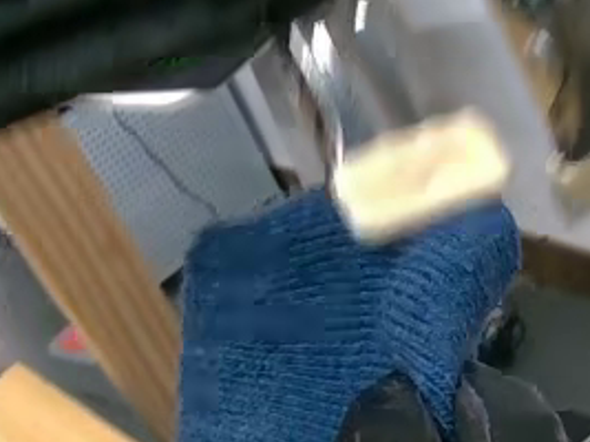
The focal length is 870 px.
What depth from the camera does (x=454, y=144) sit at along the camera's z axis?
0.116 m

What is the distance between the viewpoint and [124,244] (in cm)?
41.7

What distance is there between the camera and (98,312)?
1.348 feet

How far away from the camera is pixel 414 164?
0.113 meters

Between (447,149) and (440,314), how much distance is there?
0.99 inches

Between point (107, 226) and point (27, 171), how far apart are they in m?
0.044

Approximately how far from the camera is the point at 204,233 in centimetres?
13.3

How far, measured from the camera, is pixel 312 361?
0.370 feet

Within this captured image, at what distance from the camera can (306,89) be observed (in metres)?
0.111

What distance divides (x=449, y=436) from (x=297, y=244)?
0.041m

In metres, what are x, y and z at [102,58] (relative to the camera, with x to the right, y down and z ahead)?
(-0.021, -0.017, 0.097)

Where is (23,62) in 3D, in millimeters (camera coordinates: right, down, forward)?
(-29, -17, 97)

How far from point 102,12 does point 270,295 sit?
4.4 cm

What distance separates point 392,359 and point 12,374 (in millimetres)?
451

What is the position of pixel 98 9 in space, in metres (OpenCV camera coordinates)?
(-0.021, -0.022, 0.096)

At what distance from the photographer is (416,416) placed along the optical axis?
0.082 metres

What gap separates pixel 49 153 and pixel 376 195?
1.000 ft

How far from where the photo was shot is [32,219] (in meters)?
0.391
